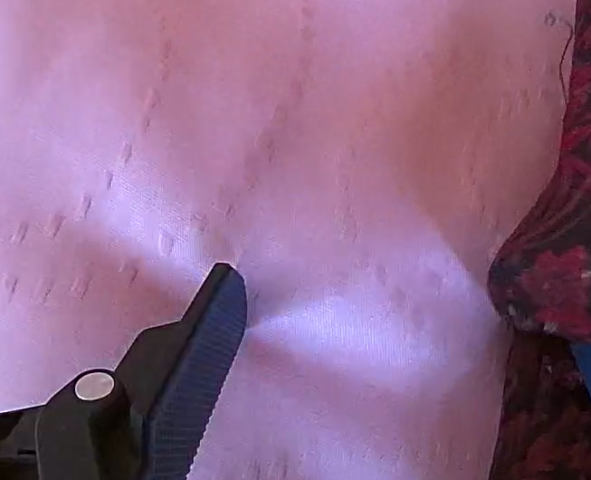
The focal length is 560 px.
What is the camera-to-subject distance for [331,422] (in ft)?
0.398

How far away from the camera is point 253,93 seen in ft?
0.484

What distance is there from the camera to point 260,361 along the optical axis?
0.411 feet

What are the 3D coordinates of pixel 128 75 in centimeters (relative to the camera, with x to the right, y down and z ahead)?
(-4.9, -4.4, 14.9)

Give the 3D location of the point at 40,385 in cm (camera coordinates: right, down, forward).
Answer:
(-6.1, 3.6, 12.0)

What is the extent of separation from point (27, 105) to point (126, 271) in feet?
0.195

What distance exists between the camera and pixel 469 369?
12.4 cm

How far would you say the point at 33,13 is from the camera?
0.521 feet

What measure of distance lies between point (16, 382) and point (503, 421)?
4.42 inches

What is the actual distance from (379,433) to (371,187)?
0.060m

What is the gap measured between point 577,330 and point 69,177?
0.123 metres

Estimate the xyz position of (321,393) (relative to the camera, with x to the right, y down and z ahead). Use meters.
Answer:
(0.005, 0.035, 0.123)

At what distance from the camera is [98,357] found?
123 millimetres

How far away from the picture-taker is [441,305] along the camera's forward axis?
12.8 centimetres

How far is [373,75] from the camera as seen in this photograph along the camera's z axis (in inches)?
5.99

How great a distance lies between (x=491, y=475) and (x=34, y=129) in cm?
14.5

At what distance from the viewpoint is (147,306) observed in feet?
0.419

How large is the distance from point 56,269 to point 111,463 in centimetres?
6.8
